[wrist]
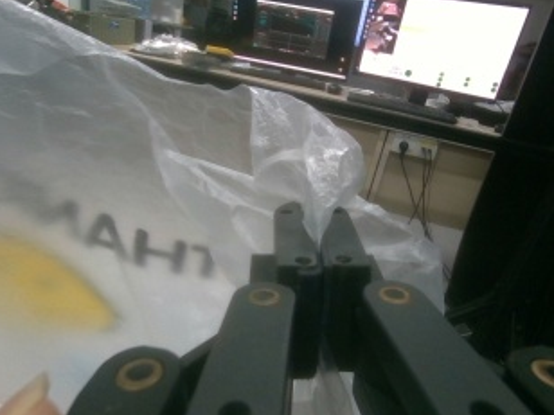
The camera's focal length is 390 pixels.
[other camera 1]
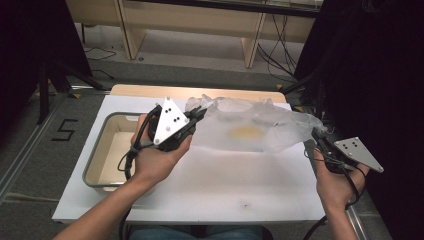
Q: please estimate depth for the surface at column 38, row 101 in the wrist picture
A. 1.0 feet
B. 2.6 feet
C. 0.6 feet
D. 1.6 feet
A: C.
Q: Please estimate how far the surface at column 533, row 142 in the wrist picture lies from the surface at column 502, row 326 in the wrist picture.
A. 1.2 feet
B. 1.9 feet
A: B.
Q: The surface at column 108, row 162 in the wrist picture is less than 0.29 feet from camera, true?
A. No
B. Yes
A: A.
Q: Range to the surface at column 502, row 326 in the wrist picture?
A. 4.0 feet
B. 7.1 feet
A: A.
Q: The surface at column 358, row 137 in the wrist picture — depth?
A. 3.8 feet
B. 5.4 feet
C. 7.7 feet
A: B.
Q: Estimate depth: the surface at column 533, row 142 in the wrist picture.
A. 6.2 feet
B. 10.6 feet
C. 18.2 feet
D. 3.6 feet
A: D.
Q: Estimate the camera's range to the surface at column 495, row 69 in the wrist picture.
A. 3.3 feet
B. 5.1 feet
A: B.
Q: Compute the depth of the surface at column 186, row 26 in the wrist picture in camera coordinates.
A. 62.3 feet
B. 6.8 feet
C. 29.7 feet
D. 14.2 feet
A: B.
